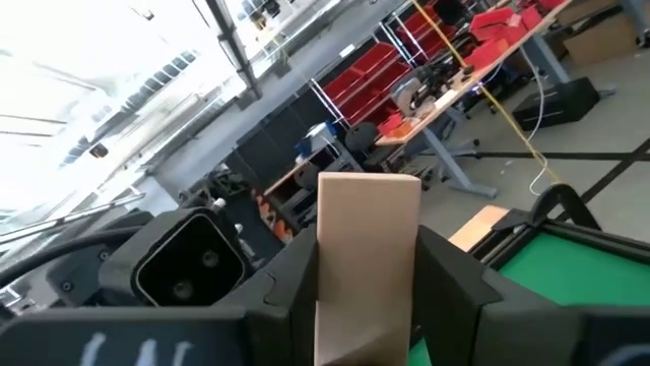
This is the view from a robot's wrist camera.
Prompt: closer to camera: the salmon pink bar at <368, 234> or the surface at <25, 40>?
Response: the salmon pink bar at <368, 234>

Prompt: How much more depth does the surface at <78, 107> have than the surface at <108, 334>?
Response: 3.42 metres

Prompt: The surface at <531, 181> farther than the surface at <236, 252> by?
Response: 2.02 metres

